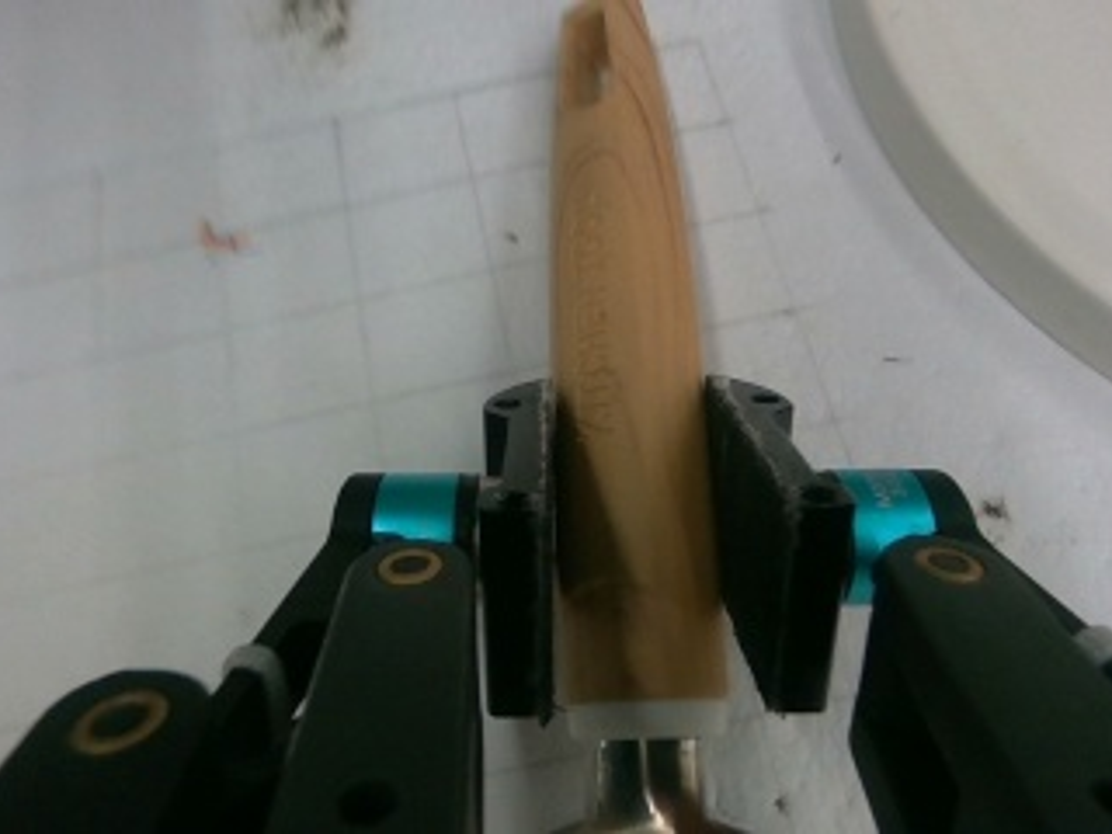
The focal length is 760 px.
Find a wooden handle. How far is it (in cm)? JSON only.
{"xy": [641, 644], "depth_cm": 7.9}
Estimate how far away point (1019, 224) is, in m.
0.11
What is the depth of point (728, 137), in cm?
13.6
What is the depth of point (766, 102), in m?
0.14
